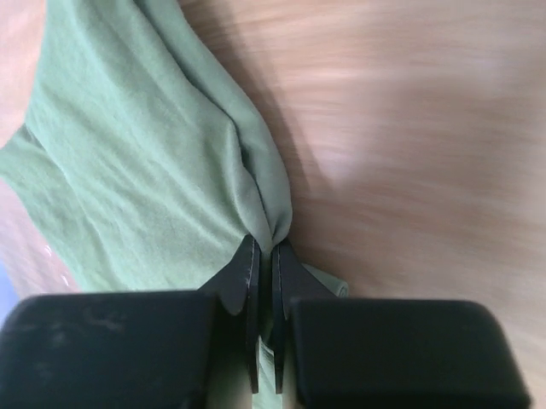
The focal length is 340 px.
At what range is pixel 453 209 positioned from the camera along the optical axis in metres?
0.105

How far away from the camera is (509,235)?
0.322 ft

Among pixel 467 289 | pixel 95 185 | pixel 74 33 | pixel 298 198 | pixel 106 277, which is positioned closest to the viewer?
pixel 467 289

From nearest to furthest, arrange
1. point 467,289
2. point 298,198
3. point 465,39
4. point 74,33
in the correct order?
point 465,39 < point 467,289 < point 298,198 < point 74,33

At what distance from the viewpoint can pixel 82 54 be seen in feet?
0.568

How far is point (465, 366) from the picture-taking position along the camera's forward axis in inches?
1.19

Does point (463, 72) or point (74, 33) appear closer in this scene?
point (463, 72)

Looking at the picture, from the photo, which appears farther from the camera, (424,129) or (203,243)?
(203,243)

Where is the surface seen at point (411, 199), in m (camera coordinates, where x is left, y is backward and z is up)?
(-0.046, -0.112, 0.001)

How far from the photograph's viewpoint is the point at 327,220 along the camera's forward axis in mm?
136

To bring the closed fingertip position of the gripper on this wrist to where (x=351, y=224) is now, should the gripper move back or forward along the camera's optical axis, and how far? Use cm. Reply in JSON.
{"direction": "back", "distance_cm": 2.0}

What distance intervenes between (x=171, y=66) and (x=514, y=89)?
12.0 cm

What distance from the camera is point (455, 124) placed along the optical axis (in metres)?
0.096

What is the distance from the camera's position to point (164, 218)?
0.563ft

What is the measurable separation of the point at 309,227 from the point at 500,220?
6.9 cm

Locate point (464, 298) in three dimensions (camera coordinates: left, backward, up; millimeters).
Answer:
(-65, -114, -33)

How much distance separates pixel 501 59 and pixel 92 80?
0.591ft

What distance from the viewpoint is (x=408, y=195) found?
112 mm

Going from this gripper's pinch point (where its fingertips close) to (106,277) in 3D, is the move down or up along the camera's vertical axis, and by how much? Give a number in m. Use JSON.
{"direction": "down", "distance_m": 0.033}

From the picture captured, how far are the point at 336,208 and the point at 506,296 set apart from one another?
0.062m

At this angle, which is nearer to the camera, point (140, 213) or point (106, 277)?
point (140, 213)

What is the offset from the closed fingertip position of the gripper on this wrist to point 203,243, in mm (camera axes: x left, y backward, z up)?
(31, -10, -1)

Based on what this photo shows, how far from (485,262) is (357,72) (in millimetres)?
73

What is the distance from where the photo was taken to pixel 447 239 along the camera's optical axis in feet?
0.360

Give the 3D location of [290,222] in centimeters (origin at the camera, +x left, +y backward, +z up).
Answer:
(-0.6, -13.4, -0.8)

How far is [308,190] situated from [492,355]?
0.107 m

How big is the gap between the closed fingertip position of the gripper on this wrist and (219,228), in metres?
0.023
